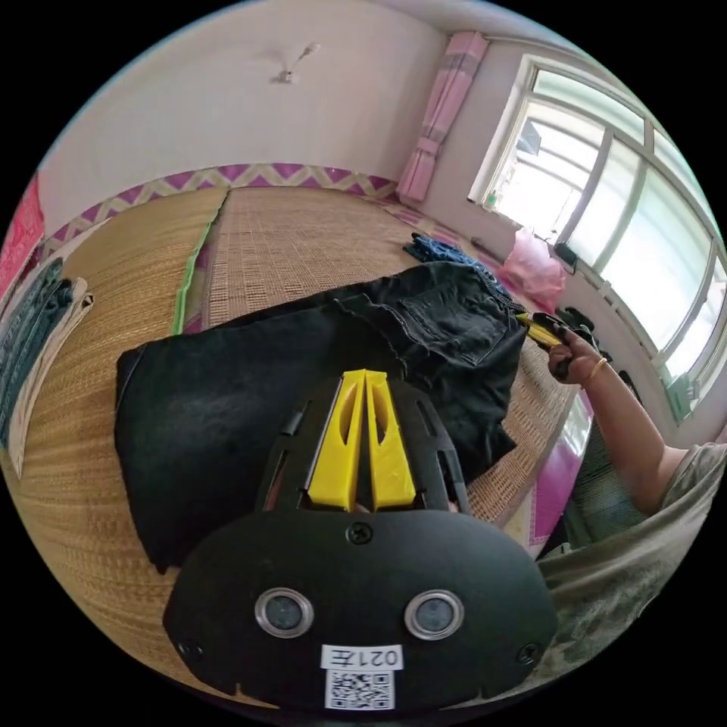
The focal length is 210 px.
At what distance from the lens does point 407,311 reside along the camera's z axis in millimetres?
697

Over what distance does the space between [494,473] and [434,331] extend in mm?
470

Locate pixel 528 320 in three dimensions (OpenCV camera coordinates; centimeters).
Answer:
(73.5, -22.9, 79.7)

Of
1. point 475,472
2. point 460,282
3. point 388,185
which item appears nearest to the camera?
point 475,472

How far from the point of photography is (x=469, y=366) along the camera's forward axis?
23.57 inches

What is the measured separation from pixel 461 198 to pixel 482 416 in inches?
139.44

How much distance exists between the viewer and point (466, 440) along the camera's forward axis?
1.475 ft

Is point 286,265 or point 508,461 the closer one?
point 508,461

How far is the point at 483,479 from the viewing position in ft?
1.448

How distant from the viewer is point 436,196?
270.5 cm

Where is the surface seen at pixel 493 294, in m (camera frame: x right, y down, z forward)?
(0.646, -0.391, 0.951)

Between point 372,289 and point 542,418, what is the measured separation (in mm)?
795

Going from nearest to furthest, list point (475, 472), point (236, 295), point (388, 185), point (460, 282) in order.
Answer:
point (475, 472) → point (236, 295) → point (460, 282) → point (388, 185)

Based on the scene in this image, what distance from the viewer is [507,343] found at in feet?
2.331

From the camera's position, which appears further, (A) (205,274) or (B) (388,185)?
(B) (388,185)

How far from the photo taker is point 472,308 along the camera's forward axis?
831 mm

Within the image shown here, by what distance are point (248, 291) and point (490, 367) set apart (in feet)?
2.693

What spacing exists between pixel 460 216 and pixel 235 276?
11.225ft

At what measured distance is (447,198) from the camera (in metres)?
2.594

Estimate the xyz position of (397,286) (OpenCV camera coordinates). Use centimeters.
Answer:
(10.8, -30.7, 73.9)

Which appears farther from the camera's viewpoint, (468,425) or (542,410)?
(542,410)

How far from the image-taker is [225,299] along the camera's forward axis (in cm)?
54.6

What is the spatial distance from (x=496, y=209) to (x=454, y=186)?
737mm
